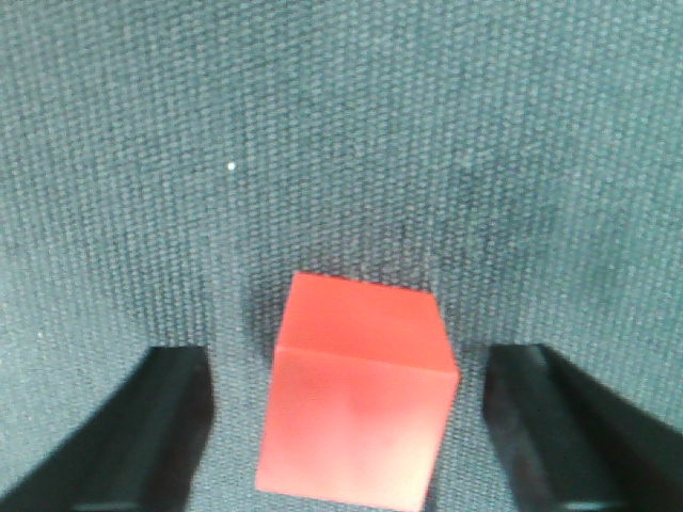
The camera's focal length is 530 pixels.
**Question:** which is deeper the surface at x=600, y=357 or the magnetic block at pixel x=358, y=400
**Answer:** The surface at x=600, y=357

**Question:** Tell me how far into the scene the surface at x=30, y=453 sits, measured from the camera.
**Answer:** Approx. 154 millimetres

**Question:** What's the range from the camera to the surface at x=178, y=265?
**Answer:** Approx. 131 millimetres

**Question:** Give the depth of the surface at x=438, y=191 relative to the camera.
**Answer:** Approx. 121 millimetres

